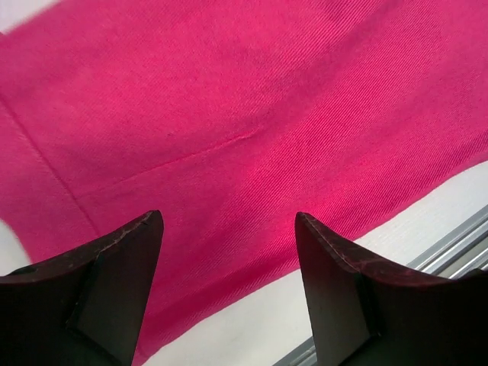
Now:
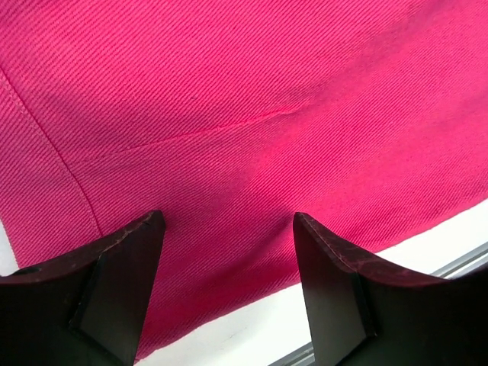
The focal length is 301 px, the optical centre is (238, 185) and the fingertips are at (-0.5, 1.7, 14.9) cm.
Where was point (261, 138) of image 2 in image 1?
[229, 159]
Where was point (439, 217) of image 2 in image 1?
[394, 209]
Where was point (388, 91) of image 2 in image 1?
[331, 109]
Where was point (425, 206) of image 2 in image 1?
[382, 201]
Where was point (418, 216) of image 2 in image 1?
[377, 210]
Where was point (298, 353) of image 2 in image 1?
[301, 352]
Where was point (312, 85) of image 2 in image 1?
[262, 113]
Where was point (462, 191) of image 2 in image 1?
[412, 184]
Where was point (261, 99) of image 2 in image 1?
[224, 129]
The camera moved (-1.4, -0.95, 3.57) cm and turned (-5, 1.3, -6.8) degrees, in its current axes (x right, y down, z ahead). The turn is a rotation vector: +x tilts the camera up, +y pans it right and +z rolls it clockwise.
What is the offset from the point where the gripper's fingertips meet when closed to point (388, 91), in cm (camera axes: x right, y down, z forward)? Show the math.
Same point in image 1: (331, 109)
Lens distortion: small
Corrected for the turn = (331, 109) rotated by (5, -1.3, 6.8) degrees = (336, 93)
Disparity in x = 336 - 388 = -52 px
Pixels from centre = 336 - 238 = 98 px
Depth = (focal length · move right - pixels from centre · move ahead) / disparity = (301 · (-1.4) - 98 · 3.57) / (-52) = (-421.4 - 349.86) / (-52) = -771.26 / (-52) = 14.8 cm
Right of the camera = (x - centre x) · depth / focal length = (388 - 238) · 14.8 / 301 = 7.4 cm
Down from the camera = (y - centre y) · depth / focal length = (91 - 185) · 14.8 / 301 = -4.6 cm
From the fingertips = (right, down, depth) - fingertips = (7.4, -4.6, 14.8) - (-0.5, 1.7, 14.9) = (7.9, -6.3, -0.1) cm
Between the fingers? no
